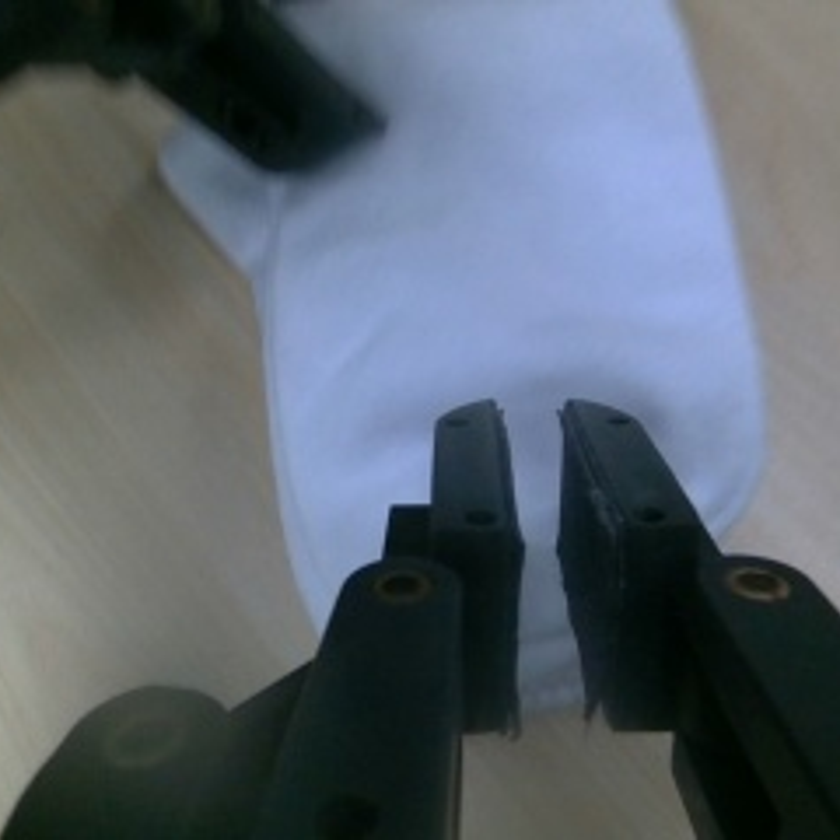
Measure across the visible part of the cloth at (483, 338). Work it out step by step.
Real size ≈ 9.6 cm
Edges: (266, 400), (737, 266)
Size in the image = sqrt((737 - 266)^2 + (400 - 266)^2) = 490 px
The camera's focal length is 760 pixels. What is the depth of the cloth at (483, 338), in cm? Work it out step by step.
Depth = focal length * real size / size in the image = 760 * 9.6 / 490 = 14.9 cm
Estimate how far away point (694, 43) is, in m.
0.157
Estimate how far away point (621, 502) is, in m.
0.075
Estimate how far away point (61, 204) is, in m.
0.170
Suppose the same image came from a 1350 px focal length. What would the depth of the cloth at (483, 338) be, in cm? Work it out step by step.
Depth = focal length * real size / size in the image = 1350 * 9.6 / 490 = 26.4 cm
